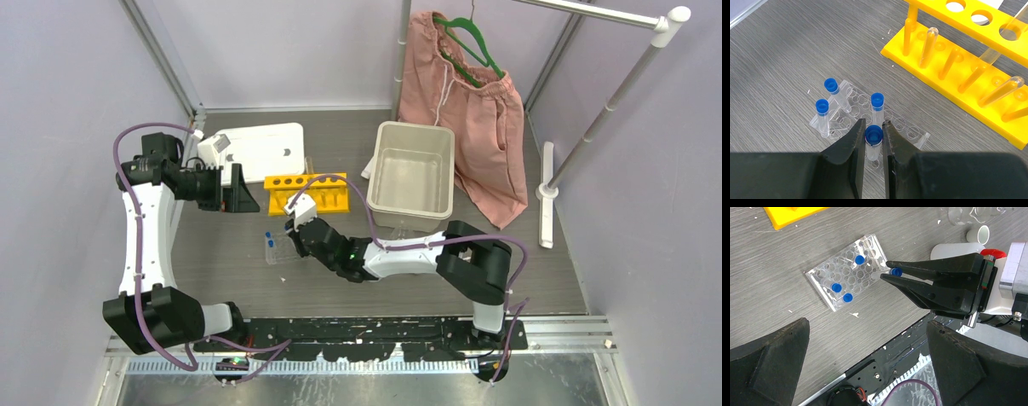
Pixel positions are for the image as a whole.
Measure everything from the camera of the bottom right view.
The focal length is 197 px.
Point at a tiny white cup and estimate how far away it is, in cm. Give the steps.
Pixel: (979, 234)
Edge pixels: (967, 231), (989, 236)
Span in the image = √((989 − 967)² + (236 − 231)²) = 23 px
True span ≈ 5.2 cm
Distance from the camera = focal length × true span / span in the image = 197 × 5.2 / 23 = 44.5 cm
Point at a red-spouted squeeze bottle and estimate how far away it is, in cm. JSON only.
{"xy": [955, 249], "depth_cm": 39.4}
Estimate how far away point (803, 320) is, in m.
0.139
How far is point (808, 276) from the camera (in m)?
0.329
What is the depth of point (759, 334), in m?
0.313
